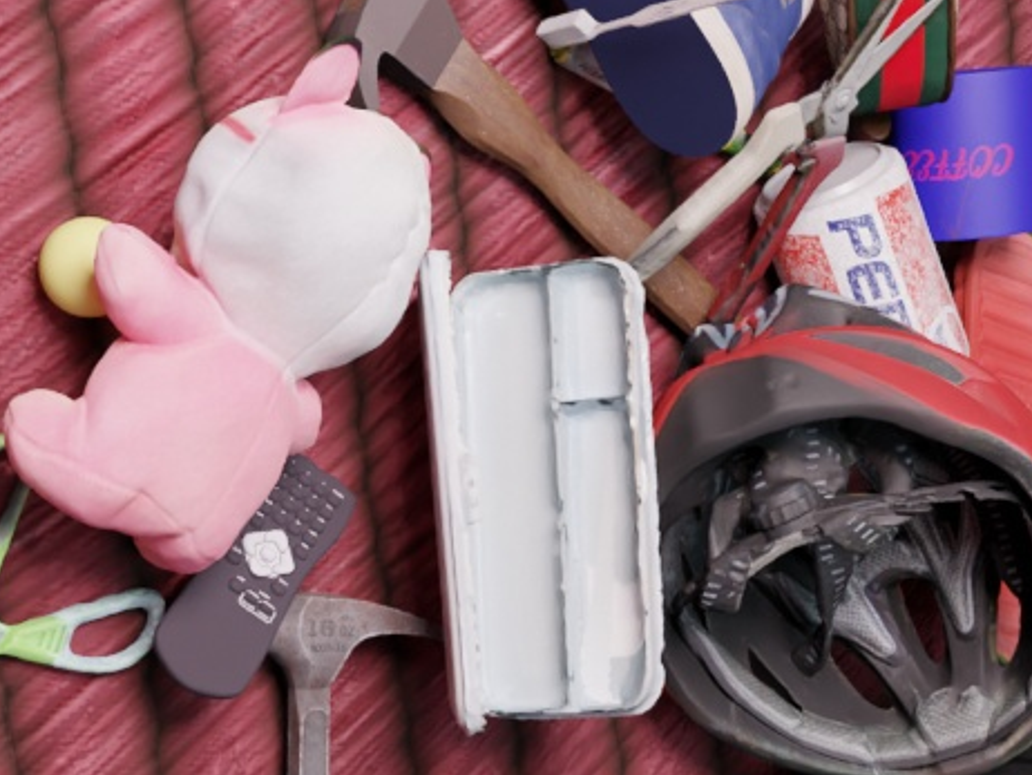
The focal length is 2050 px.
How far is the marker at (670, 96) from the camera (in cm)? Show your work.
Edge pixels: (544, 31), (740, 146)
Real span parallel to the image plane ≈ 11.1 cm
Span in pixels = sqrt((740 - 544)^2 + (146 - 31)^2) = 227 px
Depth = focal length * real span / span in pixels = 2050 * 11.1 / 227 = 100.2 cm
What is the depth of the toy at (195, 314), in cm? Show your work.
Edge pixels: (355, 50), (42, 498)
Real span parallel to the image plane ≈ 21.9 cm
Span in pixels = sqrt((355 - 42)^2 + (498 - 50)^2) = 547 px
Depth = focal length * real span / span in pixels = 2050 * 21.9 / 547 = 82.1 cm
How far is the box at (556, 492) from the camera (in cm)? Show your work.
Edge pixels: (531, 265), (565, 718)
Real span parallel to the image plane ≈ 19.5 cm
Span in pixels = sqrt((565 - 531)^2 + (718 - 265)^2) = 454 px
Depth = focal length * real span / span in pixels = 2050 * 19.5 / 454 = 88.1 cm
